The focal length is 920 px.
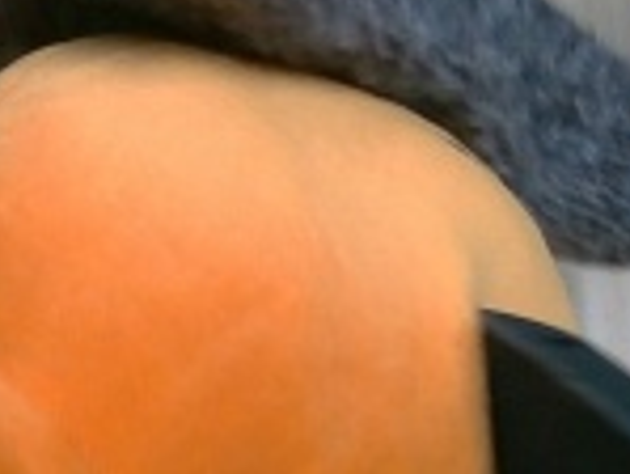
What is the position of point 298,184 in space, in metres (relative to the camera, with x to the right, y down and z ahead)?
(-0.002, -0.005, 0.099)

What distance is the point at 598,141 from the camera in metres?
0.170

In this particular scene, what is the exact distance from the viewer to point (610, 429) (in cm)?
7.4

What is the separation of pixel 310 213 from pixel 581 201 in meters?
0.083

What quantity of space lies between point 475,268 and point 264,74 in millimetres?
40

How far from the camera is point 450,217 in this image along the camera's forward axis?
118 mm

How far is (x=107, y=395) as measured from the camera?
73 millimetres

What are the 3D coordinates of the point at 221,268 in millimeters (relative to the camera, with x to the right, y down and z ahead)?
(-9, 3, 86)

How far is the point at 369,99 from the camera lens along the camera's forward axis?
0.131 metres

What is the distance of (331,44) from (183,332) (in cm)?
6.2

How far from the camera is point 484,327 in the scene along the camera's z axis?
10.0 centimetres

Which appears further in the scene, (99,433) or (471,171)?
(471,171)

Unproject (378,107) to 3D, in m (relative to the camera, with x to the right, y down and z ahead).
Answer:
(0.008, -0.017, 0.130)

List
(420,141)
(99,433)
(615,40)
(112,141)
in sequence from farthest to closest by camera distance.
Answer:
(615,40)
(420,141)
(112,141)
(99,433)

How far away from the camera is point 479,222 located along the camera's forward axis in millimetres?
124

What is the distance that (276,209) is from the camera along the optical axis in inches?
3.76

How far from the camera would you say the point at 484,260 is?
11.9 cm

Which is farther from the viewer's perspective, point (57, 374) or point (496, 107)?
point (496, 107)

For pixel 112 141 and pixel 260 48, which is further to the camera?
pixel 260 48

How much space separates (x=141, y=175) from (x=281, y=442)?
31 mm

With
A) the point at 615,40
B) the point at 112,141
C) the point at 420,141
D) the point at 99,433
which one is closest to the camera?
the point at 99,433

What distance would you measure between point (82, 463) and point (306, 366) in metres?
0.022

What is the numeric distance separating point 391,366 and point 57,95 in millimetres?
45
